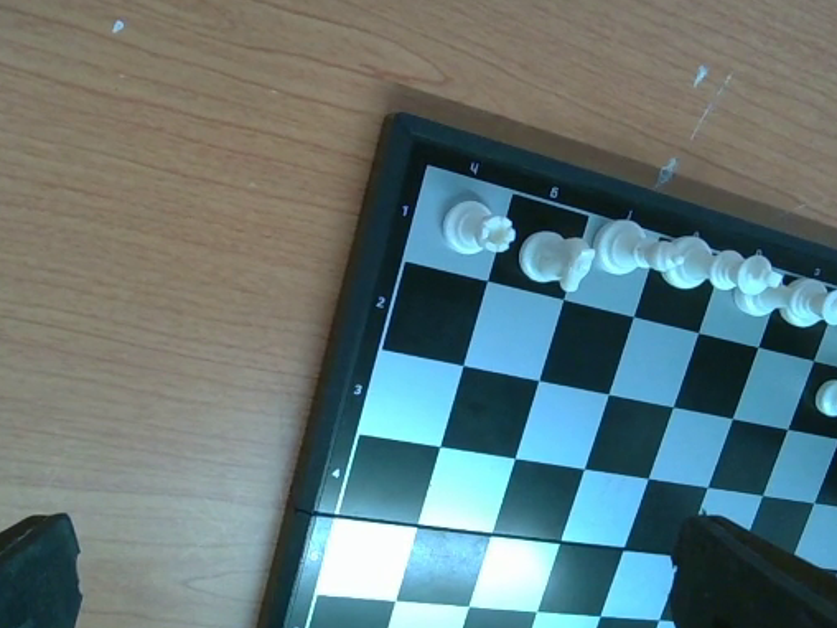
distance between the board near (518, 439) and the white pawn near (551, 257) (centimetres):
7
